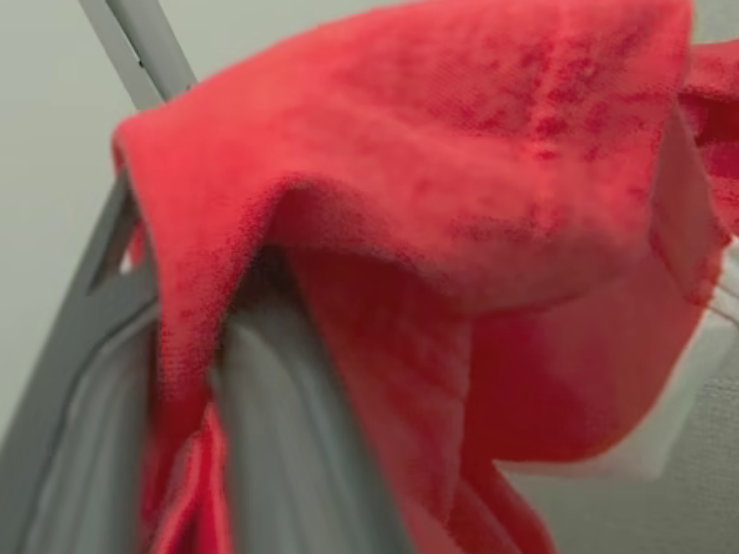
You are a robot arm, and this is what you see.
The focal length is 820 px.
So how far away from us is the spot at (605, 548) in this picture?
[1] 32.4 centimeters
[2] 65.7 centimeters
[2]
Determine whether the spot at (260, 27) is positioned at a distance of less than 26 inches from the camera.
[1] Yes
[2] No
[2]
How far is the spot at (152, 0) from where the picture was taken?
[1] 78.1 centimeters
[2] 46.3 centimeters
[1]
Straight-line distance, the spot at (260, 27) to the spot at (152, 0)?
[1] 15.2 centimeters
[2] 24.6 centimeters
[1]
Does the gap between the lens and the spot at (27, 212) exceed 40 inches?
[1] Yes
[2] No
[2]
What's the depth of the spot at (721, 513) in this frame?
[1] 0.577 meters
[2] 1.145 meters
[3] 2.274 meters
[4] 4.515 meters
[1]
